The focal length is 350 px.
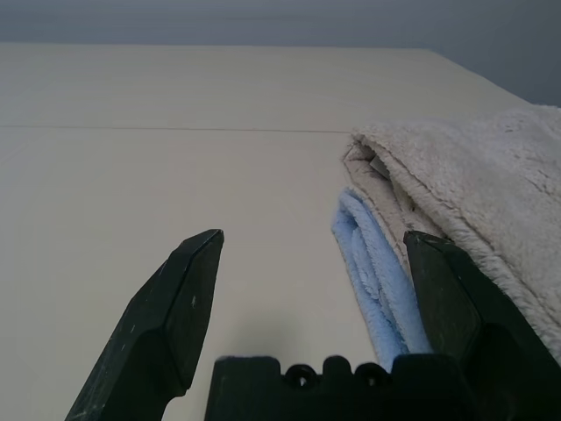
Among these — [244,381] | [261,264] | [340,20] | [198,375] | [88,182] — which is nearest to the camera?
[244,381]

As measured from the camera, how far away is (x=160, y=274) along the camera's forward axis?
9.2cm

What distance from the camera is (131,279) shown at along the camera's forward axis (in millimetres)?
202

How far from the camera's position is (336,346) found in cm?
16.7

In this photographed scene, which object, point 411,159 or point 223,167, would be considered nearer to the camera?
point 411,159

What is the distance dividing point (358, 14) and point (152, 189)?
2.389 ft

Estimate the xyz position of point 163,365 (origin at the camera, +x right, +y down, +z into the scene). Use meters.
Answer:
(-0.026, 0.036, 0.081)

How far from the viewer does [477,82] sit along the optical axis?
1.952ft

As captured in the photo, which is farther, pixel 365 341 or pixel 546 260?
pixel 365 341

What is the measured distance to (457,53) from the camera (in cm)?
86.4

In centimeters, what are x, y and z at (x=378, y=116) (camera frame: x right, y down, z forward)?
(13.0, -12.1, 44.2)

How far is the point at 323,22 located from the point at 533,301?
0.842 meters

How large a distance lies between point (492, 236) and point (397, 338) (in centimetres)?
6.6

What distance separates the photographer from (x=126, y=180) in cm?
30.0

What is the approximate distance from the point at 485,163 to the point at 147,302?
0.156m

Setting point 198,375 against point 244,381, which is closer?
point 244,381

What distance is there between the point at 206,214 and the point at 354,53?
0.708 m

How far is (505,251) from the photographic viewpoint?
0.364 ft

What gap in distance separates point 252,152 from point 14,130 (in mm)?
284

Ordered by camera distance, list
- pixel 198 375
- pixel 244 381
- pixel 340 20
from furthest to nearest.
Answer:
1. pixel 340 20
2. pixel 198 375
3. pixel 244 381

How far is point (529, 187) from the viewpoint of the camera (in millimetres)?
142

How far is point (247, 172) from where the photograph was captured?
314 millimetres

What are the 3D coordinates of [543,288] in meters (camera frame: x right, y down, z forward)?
(0.076, 0.022, 0.098)
